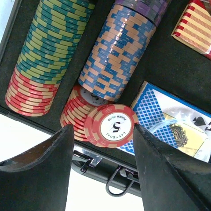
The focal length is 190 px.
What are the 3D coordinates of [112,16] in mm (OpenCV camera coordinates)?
(5, -66, 141)

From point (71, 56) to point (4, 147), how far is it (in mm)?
158

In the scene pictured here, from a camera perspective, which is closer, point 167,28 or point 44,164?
point 44,164

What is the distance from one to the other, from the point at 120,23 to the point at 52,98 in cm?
8.3

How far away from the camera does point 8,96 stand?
0.507ft

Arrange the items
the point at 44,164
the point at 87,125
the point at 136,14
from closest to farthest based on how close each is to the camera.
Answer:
the point at 44,164 → the point at 136,14 → the point at 87,125

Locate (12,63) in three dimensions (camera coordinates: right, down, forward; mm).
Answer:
(-79, -35, 158)

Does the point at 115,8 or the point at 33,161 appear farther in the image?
the point at 115,8

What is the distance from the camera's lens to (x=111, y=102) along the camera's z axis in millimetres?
160

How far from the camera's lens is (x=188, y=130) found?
16.7cm

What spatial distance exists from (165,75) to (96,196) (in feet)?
0.638

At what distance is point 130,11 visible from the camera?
0.439 ft

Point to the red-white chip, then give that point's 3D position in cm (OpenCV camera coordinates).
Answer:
(111, 125), at (0.4, 1.6, 15.4)

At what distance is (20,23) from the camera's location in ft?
0.488

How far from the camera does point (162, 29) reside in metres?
0.154

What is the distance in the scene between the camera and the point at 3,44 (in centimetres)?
15.3

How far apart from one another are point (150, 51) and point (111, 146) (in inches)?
3.39

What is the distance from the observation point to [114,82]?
148mm
